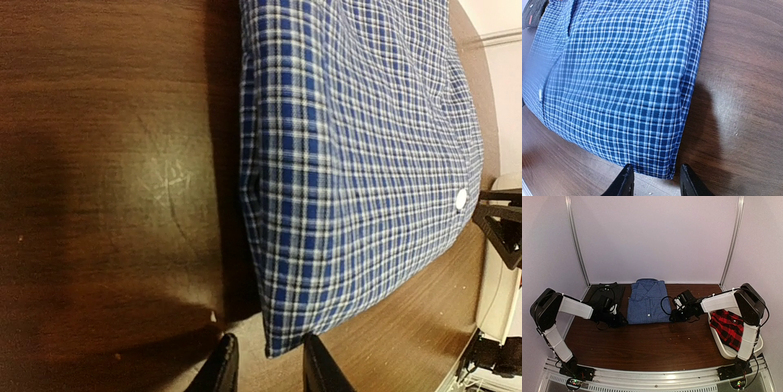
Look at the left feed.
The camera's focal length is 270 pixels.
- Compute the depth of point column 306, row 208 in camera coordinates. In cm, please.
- About 7.8 centimeters.
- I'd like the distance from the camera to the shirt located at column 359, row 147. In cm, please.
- I'd estimate 10.1 centimeters.
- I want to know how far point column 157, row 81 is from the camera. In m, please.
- Depth: 0.079 meters.
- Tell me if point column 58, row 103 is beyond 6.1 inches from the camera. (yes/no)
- no
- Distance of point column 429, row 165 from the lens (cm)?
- About 12.5 centimeters.
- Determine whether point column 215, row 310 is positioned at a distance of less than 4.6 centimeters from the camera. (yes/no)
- no
